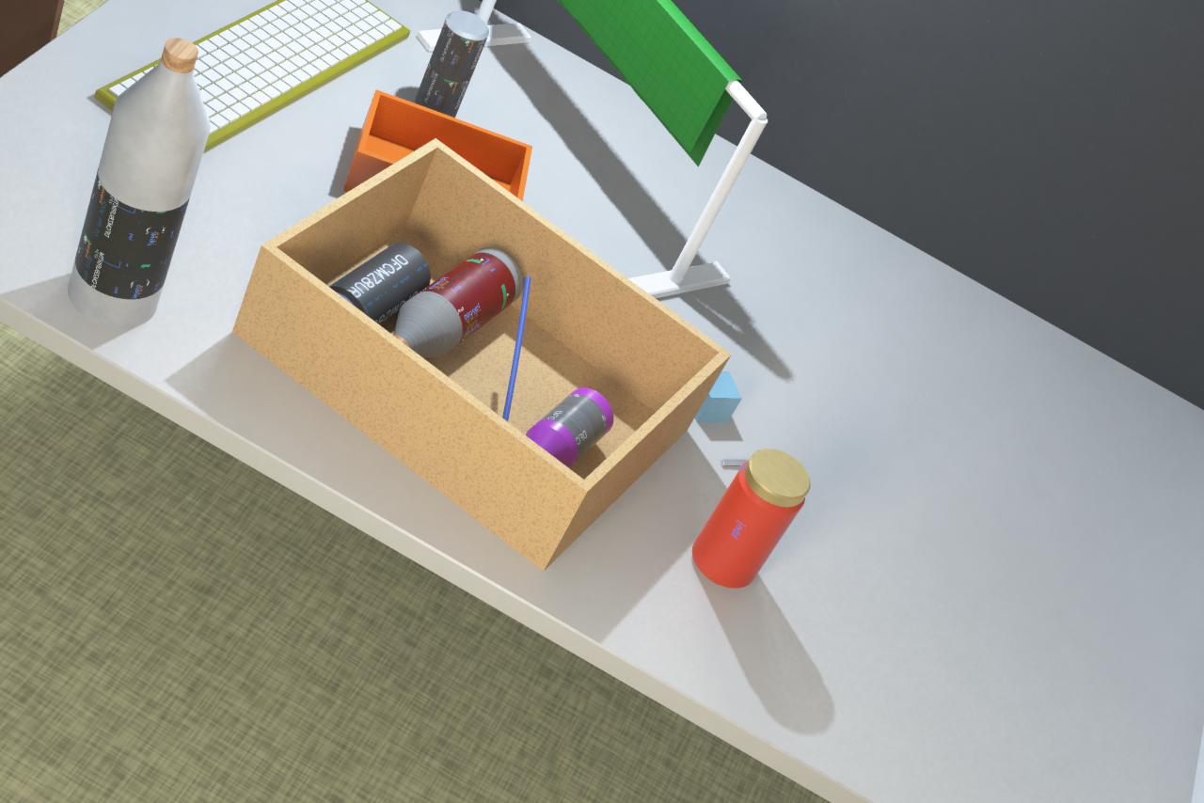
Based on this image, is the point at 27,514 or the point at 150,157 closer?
the point at 150,157

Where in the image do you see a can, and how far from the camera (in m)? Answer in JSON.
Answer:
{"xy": [452, 63], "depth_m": 2.261}

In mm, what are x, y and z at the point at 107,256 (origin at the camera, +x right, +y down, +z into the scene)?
(-468, -138, 1836)

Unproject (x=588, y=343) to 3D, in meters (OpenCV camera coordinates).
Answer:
(-0.015, -0.063, 2.107)

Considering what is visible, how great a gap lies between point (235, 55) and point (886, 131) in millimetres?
811

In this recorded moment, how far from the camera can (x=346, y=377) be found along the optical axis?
1899mm

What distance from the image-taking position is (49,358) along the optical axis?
9.795 ft

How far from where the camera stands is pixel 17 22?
114.25 inches

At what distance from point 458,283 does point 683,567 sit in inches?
14.86

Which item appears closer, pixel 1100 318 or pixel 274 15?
pixel 274 15

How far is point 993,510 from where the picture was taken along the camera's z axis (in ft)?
7.24

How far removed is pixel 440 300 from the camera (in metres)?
1.99

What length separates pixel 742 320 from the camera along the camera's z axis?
2.28 metres

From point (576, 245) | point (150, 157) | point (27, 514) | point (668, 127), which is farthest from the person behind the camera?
point (27, 514)

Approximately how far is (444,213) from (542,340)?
0.18 metres

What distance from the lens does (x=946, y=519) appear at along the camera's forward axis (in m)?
2.16

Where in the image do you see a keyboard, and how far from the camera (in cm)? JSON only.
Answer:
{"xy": [277, 58], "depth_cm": 226.9}

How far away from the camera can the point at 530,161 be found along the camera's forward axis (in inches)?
92.26

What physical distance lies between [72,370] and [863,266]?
1.27 metres
